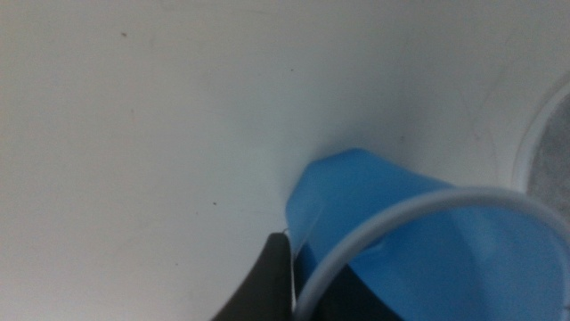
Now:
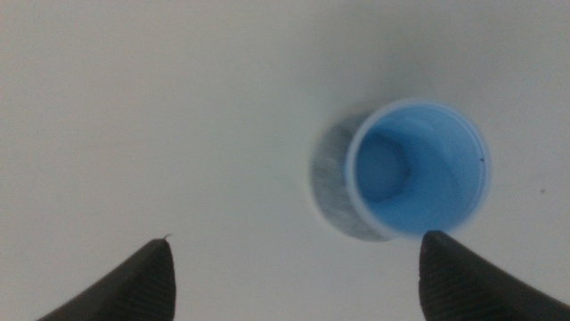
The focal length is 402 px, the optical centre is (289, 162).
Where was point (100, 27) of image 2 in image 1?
out of view
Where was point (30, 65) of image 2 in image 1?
out of view
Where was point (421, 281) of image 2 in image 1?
on the gripper
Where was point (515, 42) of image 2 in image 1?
out of view
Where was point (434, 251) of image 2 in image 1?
on the gripper
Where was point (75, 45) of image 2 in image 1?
out of view
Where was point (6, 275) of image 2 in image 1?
out of view
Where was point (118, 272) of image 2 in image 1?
on the gripper
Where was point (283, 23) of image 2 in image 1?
out of view
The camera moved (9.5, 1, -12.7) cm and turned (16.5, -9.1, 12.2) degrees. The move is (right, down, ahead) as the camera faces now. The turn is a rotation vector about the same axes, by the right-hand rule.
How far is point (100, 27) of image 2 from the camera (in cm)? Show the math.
Match in image 1: out of view, so can't triangulate
Estimated depth ≈ 27.5 cm
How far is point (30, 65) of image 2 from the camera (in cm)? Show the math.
Match in image 1: out of view, so can't triangulate
Estimated depth ≈ 27.3 cm
